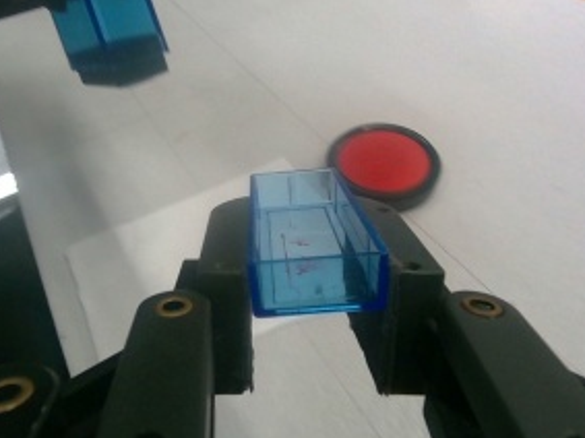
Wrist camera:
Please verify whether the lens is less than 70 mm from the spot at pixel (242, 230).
No.

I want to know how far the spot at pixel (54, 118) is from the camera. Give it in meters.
The spot at pixel (54, 118) is at a depth of 0.339 m.

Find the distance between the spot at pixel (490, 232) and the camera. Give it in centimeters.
The spot at pixel (490, 232) lies at roughly 25.8 cm from the camera.

